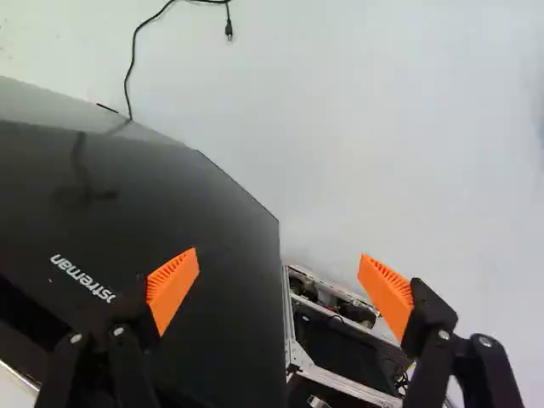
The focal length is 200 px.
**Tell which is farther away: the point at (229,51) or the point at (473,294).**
the point at (473,294)

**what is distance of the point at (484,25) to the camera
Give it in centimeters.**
77.1 centimeters

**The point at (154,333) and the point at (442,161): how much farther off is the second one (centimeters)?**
78.6 centimeters

